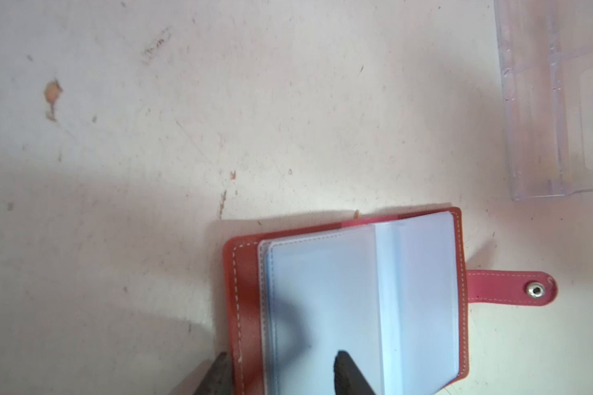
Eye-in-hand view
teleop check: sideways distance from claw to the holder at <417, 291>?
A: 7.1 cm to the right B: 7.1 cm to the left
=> A: 7.1 cm to the right
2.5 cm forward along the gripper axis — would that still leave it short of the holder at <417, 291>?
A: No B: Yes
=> B: Yes
